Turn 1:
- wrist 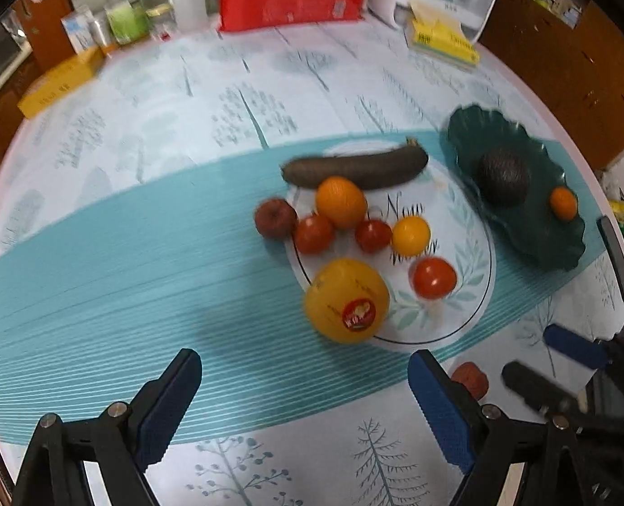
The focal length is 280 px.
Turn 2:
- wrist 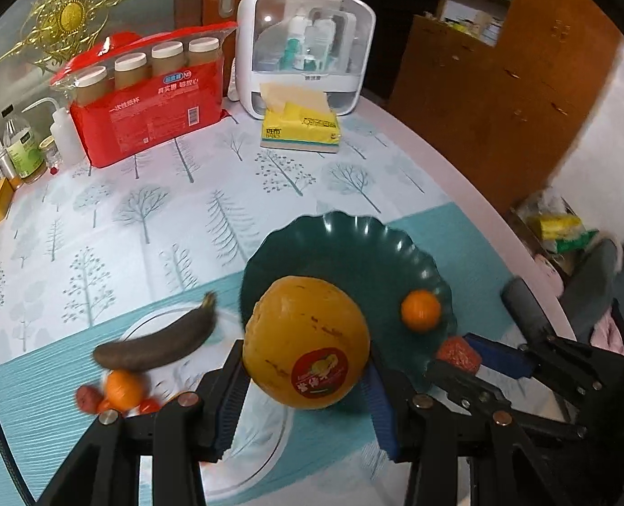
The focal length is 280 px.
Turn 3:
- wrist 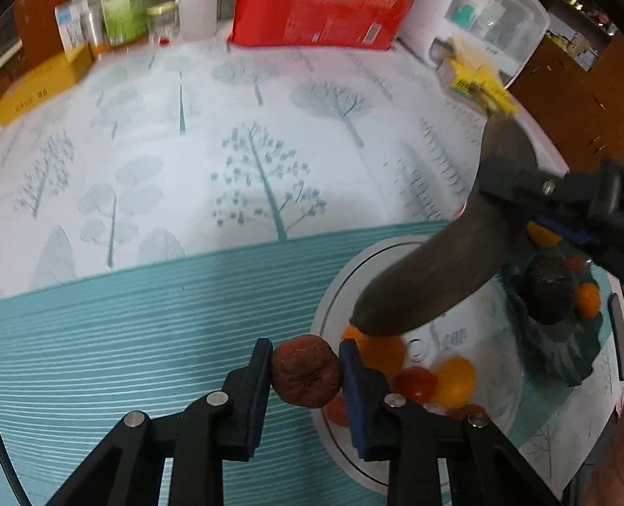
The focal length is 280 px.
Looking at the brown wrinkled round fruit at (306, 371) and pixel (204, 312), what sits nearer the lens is the brown wrinkled round fruit at (306, 371).
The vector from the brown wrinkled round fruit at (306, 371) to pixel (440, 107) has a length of 397 mm.
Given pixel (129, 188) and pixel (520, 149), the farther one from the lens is pixel (129, 188).
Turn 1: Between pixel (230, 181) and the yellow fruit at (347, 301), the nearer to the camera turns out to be the yellow fruit at (347, 301).
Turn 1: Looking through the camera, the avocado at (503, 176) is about 210 mm away.
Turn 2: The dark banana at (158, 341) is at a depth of 220 mm.
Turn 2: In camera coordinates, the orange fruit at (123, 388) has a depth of 183 mm.
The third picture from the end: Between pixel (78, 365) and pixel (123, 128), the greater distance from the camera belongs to pixel (123, 128).
